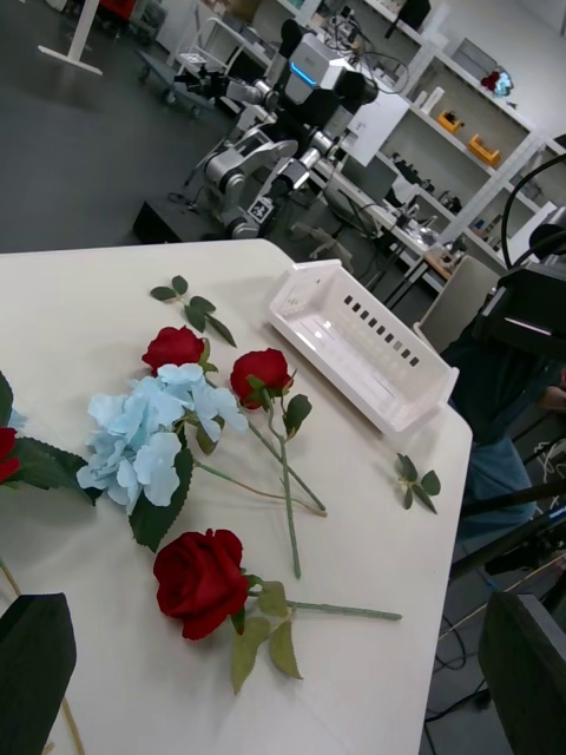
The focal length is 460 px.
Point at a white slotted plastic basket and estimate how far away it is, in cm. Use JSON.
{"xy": [380, 366], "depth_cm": 103.3}
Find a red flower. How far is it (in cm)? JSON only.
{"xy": [197, 580], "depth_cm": 37.0}
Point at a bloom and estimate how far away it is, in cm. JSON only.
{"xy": [271, 368], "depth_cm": 64.9}
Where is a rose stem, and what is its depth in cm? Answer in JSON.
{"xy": [71, 724], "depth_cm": 30.5}
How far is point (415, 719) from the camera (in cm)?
46.4
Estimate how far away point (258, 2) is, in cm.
566.9
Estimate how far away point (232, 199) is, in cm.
227.5
